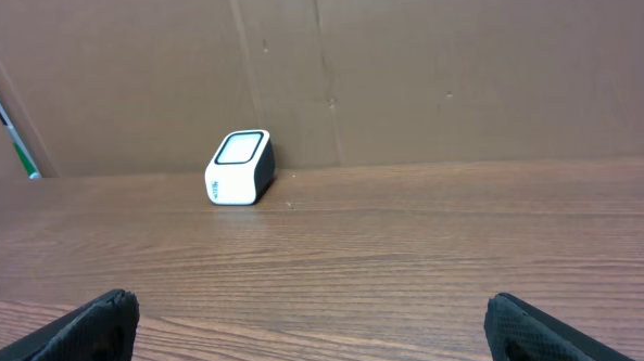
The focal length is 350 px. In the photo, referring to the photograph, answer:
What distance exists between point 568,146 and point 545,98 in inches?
3.42

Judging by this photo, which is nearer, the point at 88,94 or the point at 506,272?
the point at 506,272

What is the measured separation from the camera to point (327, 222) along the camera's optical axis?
484mm

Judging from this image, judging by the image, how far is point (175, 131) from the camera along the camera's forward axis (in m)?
0.728

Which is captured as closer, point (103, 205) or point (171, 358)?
point (171, 358)

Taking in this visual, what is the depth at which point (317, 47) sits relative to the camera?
22.61 inches

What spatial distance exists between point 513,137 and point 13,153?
1143 mm

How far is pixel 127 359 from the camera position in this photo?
91mm

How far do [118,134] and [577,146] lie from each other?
0.876 m

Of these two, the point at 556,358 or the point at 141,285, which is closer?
the point at 556,358

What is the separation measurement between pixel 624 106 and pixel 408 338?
469 mm

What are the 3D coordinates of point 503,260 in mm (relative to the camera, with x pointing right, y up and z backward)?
(188, -83, -365)

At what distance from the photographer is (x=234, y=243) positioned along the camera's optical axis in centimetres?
47.4

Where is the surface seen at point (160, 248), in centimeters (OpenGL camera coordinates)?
(-22.6, -9.6, -48.8)

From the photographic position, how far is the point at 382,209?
1.614ft

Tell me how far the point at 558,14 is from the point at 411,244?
1.216 ft

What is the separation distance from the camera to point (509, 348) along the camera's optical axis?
0.274 feet

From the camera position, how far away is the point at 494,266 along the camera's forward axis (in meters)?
0.360

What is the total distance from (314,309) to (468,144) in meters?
0.387

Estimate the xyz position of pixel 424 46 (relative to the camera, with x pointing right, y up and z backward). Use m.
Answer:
(0.154, 0.203, -0.531)

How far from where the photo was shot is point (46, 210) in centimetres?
67.6

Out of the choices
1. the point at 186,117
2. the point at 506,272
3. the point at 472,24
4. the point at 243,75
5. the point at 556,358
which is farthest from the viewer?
the point at 186,117

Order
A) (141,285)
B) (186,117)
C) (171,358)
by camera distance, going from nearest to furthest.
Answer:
(171,358)
(141,285)
(186,117)
